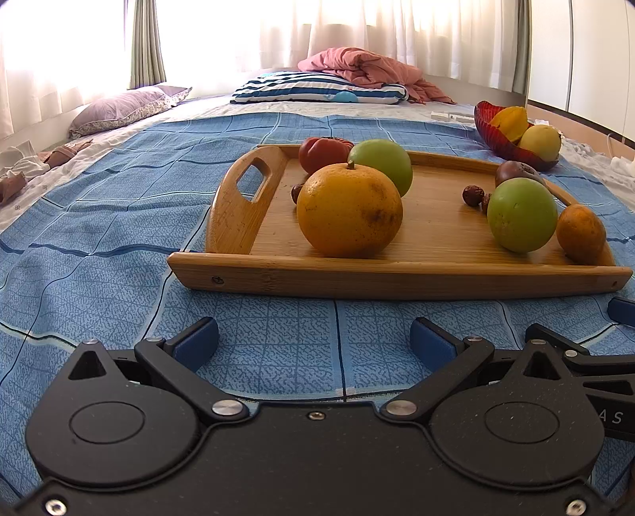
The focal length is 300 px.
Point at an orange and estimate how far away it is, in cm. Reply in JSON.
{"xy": [349, 210], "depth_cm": 15.9}
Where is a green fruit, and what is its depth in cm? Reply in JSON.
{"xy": [521, 208], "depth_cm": 17.4}
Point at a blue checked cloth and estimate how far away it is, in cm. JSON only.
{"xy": [84, 269], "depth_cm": 18.5}
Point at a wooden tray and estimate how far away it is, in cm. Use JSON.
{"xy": [444, 253], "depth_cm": 20.0}
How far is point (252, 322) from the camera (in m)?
0.152
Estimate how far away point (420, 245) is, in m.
0.207
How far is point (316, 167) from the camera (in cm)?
28.7
